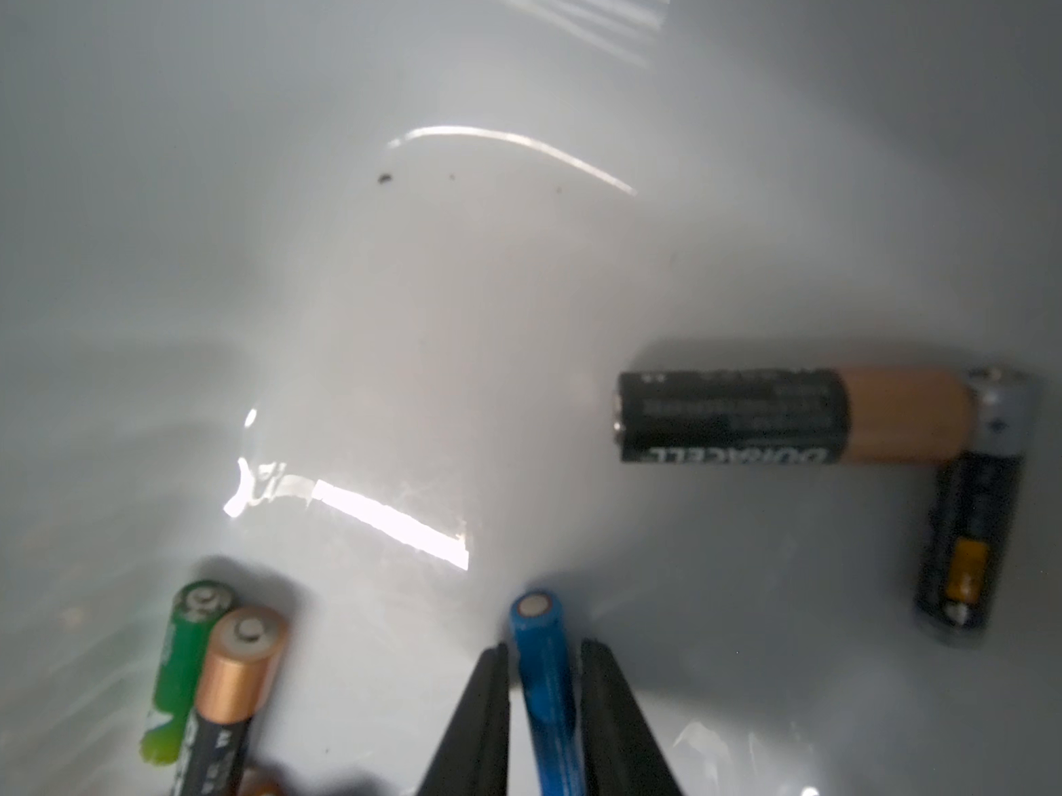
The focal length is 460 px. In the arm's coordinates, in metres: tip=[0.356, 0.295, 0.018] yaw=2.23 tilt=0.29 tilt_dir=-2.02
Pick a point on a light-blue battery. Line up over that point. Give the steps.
Light-blue battery: at (537, 611)
Where the gripper would land: (530, 659)
Error right in the picture ≈ 0.001 m
Error up in the picture ≈ 0.012 m
Picture right, in the arm's axes = (cos(yaw), sin(yaw)) = (cos(2.23), sin(2.23)) = (-0.612, 0.790)
Picture up, in the arm's axes = (-sin(yaw), cos(yaw)) = (-0.790, -0.612)
Move = error right × picture right + error up × picture up = 0.001 × (-0.612, 0.790) + 0.012 × (-0.790, -0.612) = (-0.010, -0.007) m
Goal = tip + move = (0.356, 0.295) + (-0.010, -0.007) = (0.346, 0.288) m
Distance to move = √((-0.010)² + (-0.007)²) = 0.012 m
Lined up before the move (within 0.02 m)? 0.012 < 0.02, so yes
